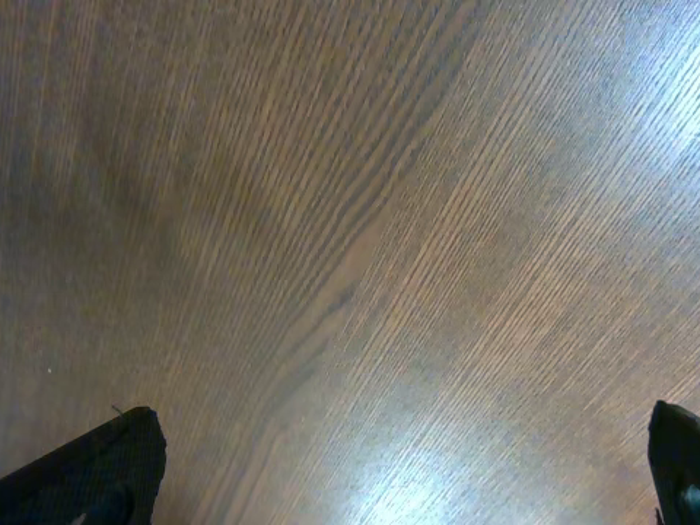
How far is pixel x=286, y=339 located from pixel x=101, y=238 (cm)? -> About 10.0 cm.
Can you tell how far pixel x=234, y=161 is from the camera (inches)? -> Around 8.2 in.
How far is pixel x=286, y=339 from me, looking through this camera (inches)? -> Maybe 9.8 in.
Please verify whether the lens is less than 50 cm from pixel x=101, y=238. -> Yes.
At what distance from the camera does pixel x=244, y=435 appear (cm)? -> About 28.2 cm from the camera.
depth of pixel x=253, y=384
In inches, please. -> Roughly 10.4 in from the viewpoint.
